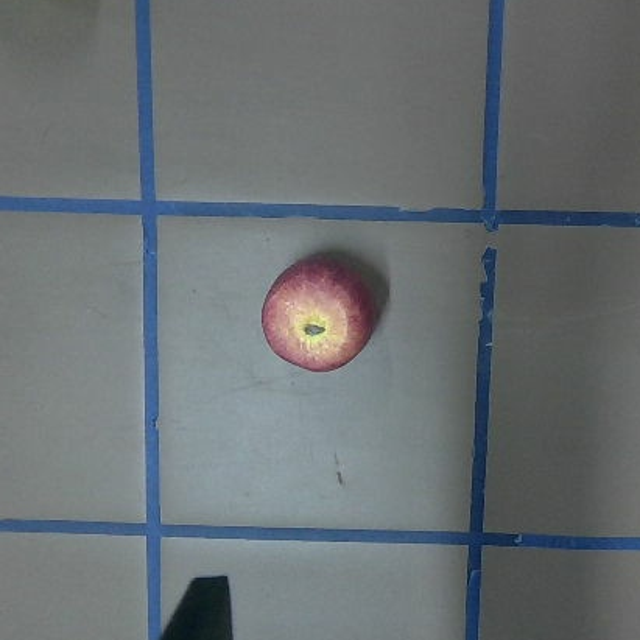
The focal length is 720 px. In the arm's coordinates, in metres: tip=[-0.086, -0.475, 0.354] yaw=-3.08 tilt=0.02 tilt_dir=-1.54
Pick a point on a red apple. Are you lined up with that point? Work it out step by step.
Red apple: pixel (318, 312)
Where the gripper would land: (411, 362)
Gap right in the picture ~ -0.060 m
Gap up in the picture ~ 0.042 m
Picture right, in the arm's axes = (cos(yaw), sin(yaw)) = (cos(-3.08), sin(-3.08)) = (-0.998, -0.062)
Picture up, in the arm's axes = (-sin(yaw), cos(yaw)) = (0.062, -0.998)
Move = gap right * picture right + gap up * picture up = -0.060 * (-0.998, -0.062) + 0.042 * (0.062, -0.998) = (0.062, -0.038) m
New position = tip + move = (-0.086, -0.475) + (0.062, -0.038) = (-0.024, -0.513) m
Length of the move = sqrt(0.062**2 + (-0.038)**2) = 0.073 m
Lined up (within 0.02 m)? 0.073 >= 0.02, so no
